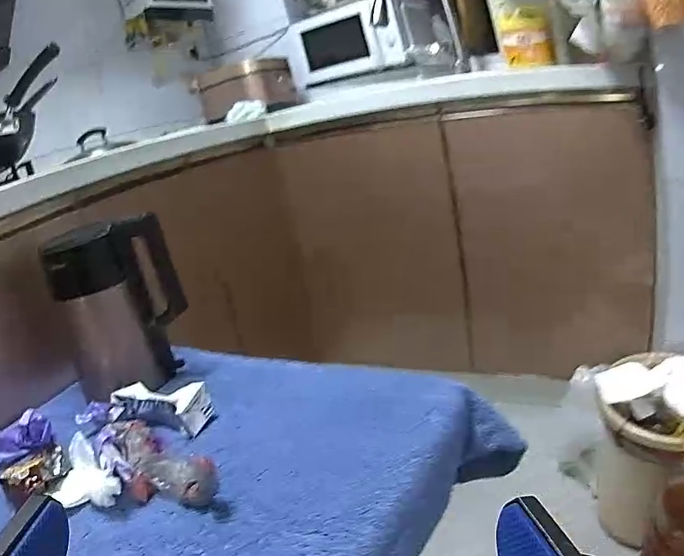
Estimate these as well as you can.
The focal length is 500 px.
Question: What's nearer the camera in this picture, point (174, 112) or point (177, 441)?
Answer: Point (177, 441)

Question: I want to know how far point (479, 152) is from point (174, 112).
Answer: About 114.3 centimeters

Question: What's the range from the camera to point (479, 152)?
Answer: About 104.5 centimeters

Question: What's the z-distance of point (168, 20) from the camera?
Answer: About 154.9 centimeters

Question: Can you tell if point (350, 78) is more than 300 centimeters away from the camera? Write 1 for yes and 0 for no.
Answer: 0

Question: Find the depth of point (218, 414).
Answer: About 55.9 centimeters

